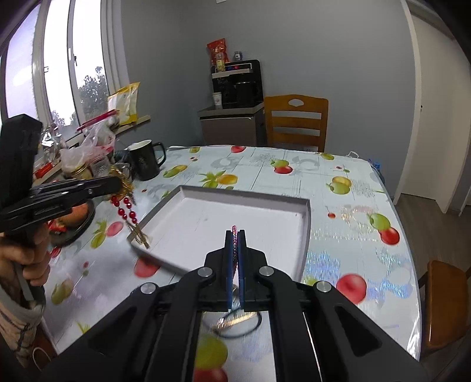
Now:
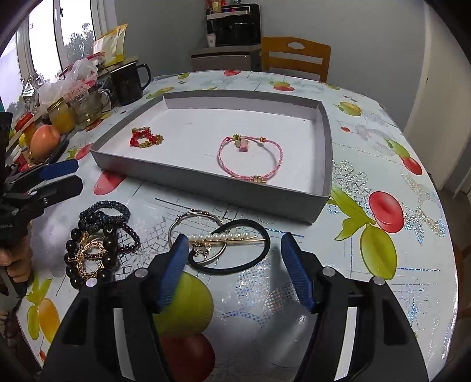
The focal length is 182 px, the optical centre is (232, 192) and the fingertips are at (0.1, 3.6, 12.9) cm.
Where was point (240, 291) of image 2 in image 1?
[244, 345]
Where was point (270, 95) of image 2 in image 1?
[268, 195]
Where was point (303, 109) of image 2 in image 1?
[295, 205]
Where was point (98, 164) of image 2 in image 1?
[134, 251]
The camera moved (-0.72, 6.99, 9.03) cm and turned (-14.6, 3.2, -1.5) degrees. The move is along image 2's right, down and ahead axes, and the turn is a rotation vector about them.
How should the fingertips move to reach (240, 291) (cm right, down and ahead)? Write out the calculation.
In image 1: (244, 345)
Lens distortion: too large to triangulate
Depth by eye ≈ 11.1 cm
Right of the camera ≈ 0.5 cm
Down from the camera ≈ 6.7 cm
From the fingertips = (right, down, depth) − fingertips = (0.5, 6.7, 11.1) − (0.1, 3.6, 12.9) = (0.4, 3.1, -1.8) cm
Would closing now pinch that exact spot? no
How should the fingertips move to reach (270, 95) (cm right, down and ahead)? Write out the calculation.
In image 1: (268, 195)
Lens distortion: too large to triangulate
Depth by eye ≈ 24.5 cm
Right of the camera ≈ 5.7 cm
Down from the camera ≈ -15.0 cm
From the fingertips = (right, down, depth) − fingertips = (5.7, -15.0, 24.5) − (0.1, 3.6, 12.9) = (5.6, -18.6, 11.6) cm
Would closing now pinch that exact spot? no
